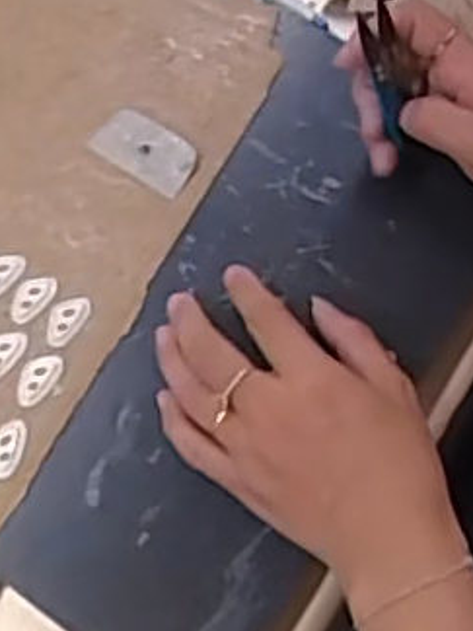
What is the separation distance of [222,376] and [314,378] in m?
0.040

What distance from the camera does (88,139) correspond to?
0.551 metres

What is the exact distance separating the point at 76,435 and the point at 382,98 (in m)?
0.206

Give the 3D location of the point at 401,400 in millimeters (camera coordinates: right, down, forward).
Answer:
(70, 35, 469)

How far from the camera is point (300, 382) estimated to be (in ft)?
1.510

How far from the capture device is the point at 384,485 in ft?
1.474

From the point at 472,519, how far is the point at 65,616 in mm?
189

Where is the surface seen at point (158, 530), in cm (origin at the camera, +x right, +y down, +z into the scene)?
(-3.4, 9.3, 50.6)

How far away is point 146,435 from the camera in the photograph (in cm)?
51.4

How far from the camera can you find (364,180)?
1.764 feet

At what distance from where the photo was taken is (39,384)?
520 millimetres

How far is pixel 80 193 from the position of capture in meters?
0.544

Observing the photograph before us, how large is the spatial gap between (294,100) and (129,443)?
18.5 cm

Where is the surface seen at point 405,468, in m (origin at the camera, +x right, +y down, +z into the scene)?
(0.068, 0.061, 0.454)

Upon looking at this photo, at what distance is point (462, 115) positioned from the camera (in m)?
0.464

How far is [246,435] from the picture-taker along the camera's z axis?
474 millimetres

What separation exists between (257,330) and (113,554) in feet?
0.384
